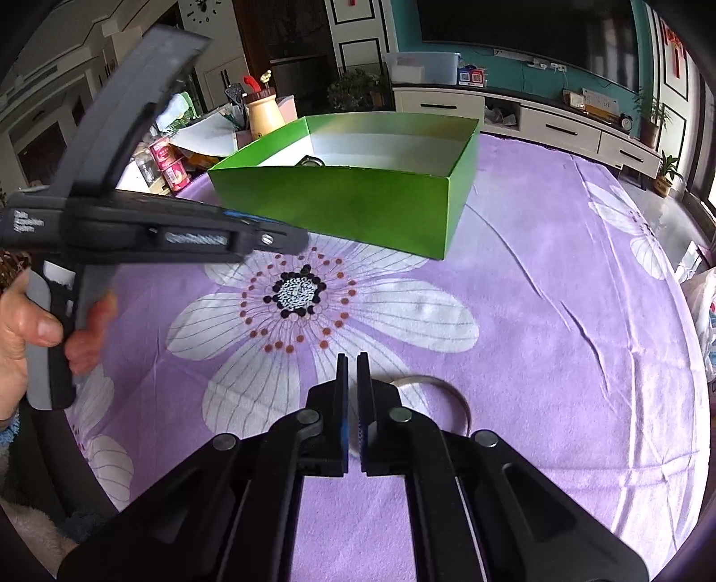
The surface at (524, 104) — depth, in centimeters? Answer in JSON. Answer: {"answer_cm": 114.6}
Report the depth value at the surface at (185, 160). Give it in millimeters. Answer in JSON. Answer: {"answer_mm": 469}
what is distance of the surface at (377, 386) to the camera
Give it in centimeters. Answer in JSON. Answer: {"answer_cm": 9.6}
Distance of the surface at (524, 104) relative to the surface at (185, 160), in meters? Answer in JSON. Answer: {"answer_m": 1.783}
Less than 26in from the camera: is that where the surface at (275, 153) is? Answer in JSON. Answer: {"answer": true}
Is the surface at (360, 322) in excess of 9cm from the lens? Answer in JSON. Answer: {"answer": true}
